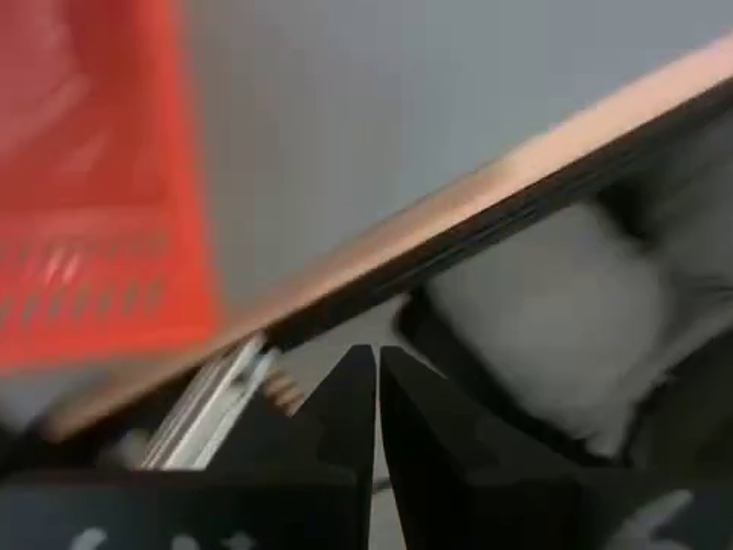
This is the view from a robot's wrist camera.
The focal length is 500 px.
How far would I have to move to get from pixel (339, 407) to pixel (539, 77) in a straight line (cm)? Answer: Somewhere around 18.0 cm.
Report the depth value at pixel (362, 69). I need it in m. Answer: About 0.184 m from the camera.
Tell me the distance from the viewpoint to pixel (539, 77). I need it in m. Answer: It's 0.205 m away.
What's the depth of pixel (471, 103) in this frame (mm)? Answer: Around 205 mm.
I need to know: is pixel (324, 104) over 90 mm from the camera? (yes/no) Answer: Yes.
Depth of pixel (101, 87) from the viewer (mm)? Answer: About 162 mm from the camera.
